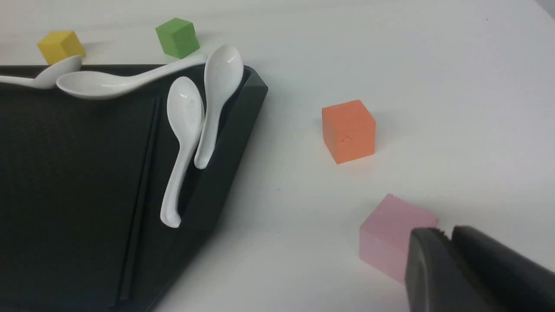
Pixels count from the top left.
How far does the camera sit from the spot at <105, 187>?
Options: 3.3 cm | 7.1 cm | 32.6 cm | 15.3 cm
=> 32.6 cm
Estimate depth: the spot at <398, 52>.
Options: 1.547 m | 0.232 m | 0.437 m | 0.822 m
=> 0.437 m
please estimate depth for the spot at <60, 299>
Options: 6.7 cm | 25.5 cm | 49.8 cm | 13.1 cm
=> 25.5 cm
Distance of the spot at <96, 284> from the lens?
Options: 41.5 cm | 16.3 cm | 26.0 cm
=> 26.0 cm
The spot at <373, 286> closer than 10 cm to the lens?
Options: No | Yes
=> No
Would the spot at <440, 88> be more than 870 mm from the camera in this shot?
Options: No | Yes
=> No
